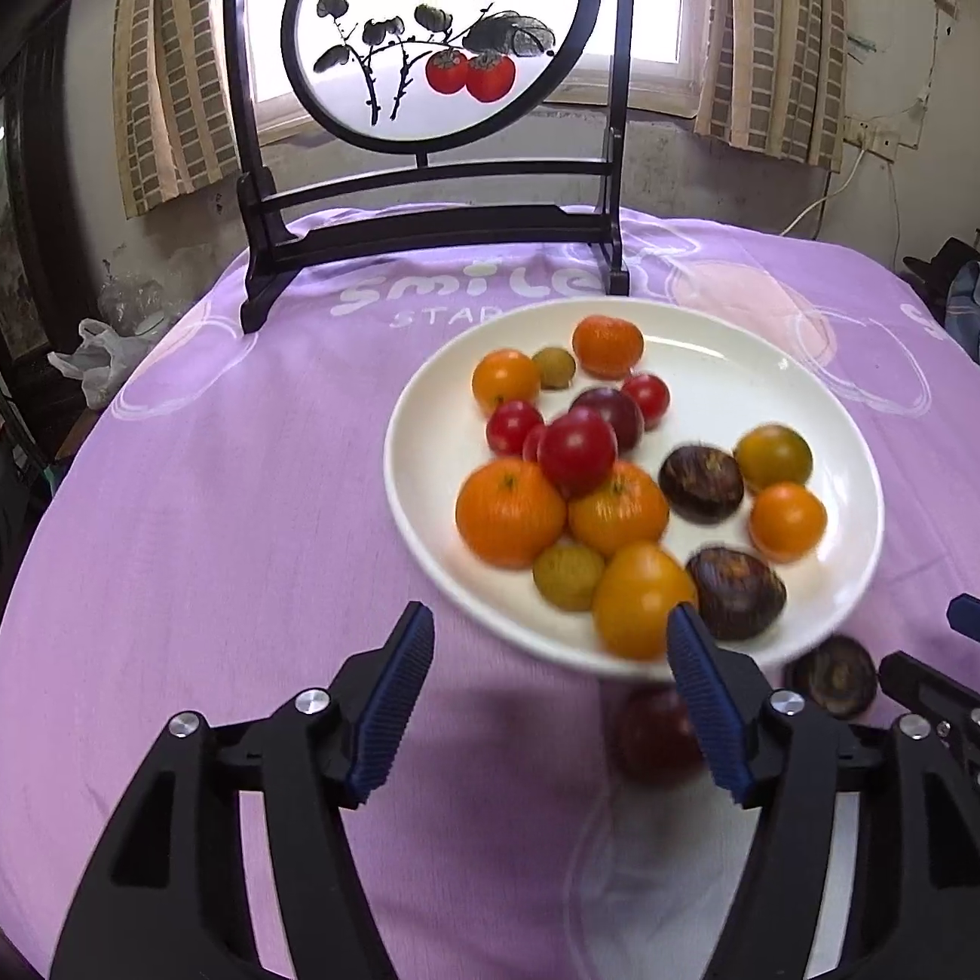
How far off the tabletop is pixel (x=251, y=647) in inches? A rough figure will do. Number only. 0
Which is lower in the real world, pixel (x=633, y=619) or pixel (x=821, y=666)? pixel (x=821, y=666)
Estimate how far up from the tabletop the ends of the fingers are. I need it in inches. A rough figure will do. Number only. 2
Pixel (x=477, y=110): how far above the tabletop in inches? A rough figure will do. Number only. 6
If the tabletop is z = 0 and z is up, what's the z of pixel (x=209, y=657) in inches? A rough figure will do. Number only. 0
